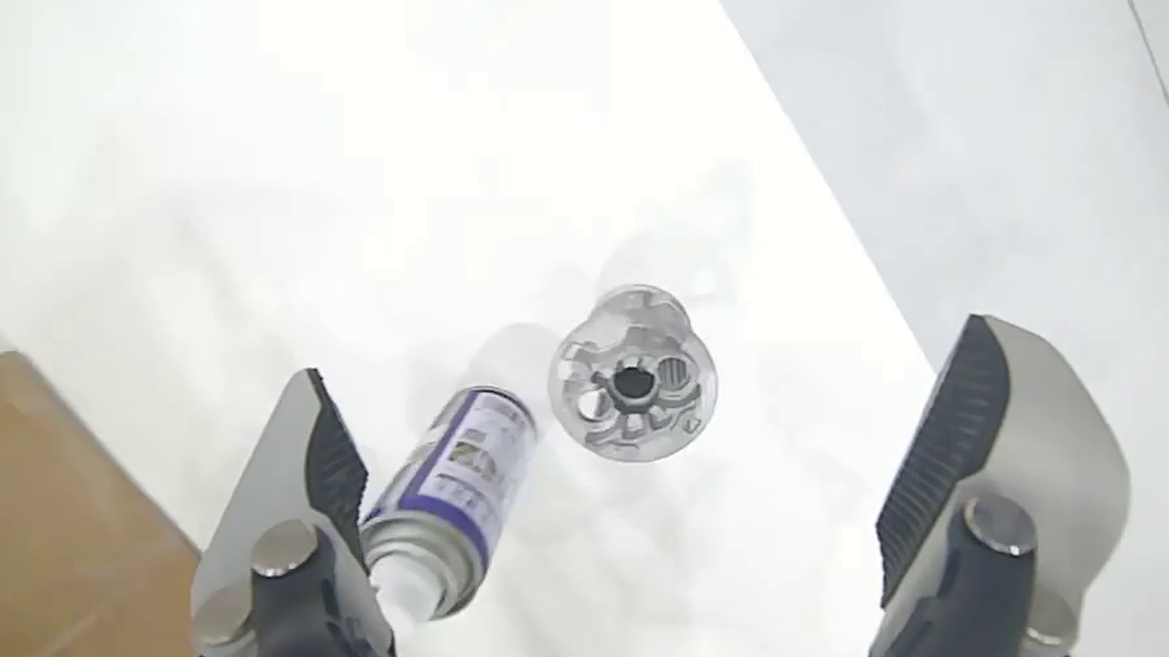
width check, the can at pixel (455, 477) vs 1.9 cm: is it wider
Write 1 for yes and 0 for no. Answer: 1
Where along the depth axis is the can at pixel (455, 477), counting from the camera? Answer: roughly 8.0 in
